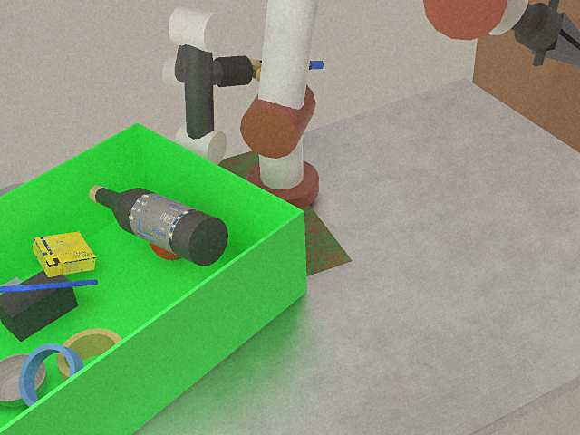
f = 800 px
Find the distance between the phone and the camera. Use inches. Digits only. Answer: 44.7
Find the distance between the bowl and the camera. Use inches. Digits only. Answer: 46.8
Find the distance between the bottle and the camera. Use inches. Digits only. Answer: 47.1
Find the distance between the box near [63, 254] and the camera. Use inches. Digits only. Answer: 51.1
Determine whether the box near [63, 254] is narrower than 6 inches. True or false? Answer: true
will need to grip the bottle, how wide is it
Use inches. Digits only. Answer: 2.8
